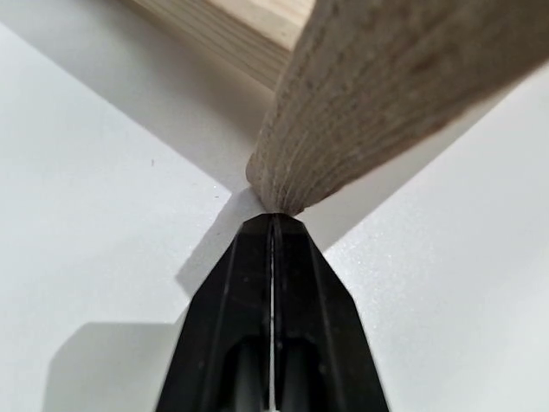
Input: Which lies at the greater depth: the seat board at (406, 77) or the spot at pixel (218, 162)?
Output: The spot at pixel (218, 162)
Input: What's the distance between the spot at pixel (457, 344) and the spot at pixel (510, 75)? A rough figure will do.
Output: Roughly 9 cm
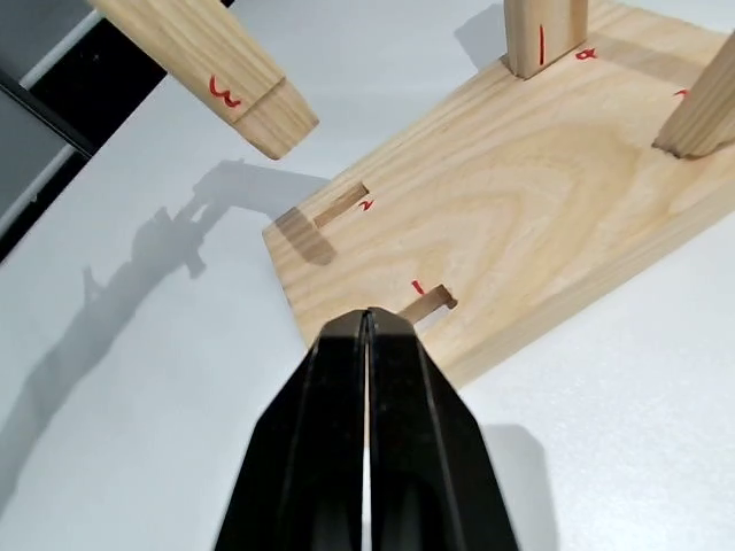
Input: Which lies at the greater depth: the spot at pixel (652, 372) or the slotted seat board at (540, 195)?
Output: The slotted seat board at (540, 195)
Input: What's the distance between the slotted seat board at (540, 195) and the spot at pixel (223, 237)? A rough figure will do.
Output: Roughly 24 cm
